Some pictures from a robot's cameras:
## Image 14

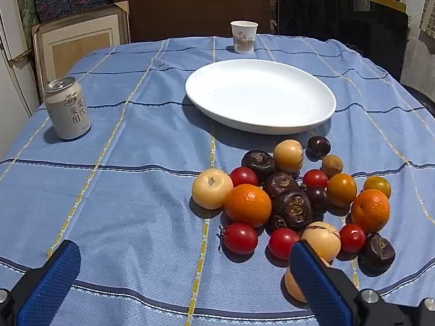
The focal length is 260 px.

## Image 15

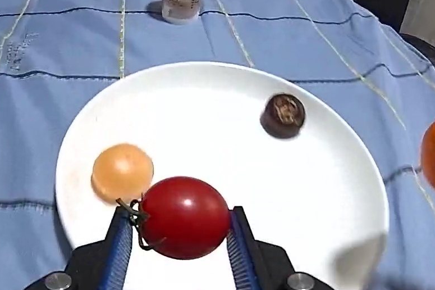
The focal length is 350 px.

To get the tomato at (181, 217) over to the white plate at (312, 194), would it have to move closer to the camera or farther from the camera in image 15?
farther

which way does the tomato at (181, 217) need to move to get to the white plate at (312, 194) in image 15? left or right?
right

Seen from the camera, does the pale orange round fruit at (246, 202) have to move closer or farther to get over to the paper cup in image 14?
farther

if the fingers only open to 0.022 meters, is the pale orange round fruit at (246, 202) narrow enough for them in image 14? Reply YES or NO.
NO

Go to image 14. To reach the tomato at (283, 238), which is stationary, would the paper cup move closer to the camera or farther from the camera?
closer

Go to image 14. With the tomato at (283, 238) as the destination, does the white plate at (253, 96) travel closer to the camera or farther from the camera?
closer

